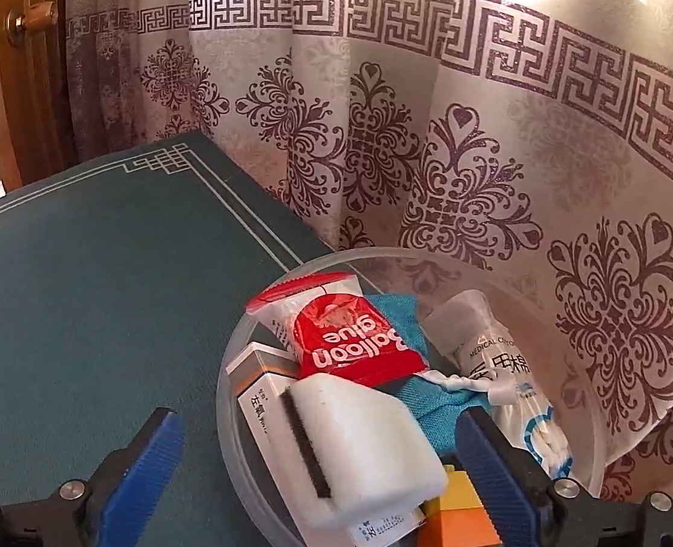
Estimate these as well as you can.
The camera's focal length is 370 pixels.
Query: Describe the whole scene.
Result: A see-through bowl filled with a white block with a black stripe, a white box, packets, teal fabric and yellow and orange pieces rests on a dark green surface with a pale line border. Behind it hangs a light curtain with purple ornamental patterns, and part of a wooden door with a handle shows at the upper left. Two dark gripper fingers with blue pads reach in from the bottom.
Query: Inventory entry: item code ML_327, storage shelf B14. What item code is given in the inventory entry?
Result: ML_327
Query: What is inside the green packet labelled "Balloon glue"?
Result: The packet is red and white, not green, and its contents can't be clearly seen.
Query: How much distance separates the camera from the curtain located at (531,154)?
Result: 0.203 m
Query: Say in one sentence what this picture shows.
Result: A clear bowl holding a mix of small items sits on a dark green surface beside a patterned curtain, with gripper fingers at the bottom of the view.
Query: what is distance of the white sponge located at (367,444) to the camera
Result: 0.112 m
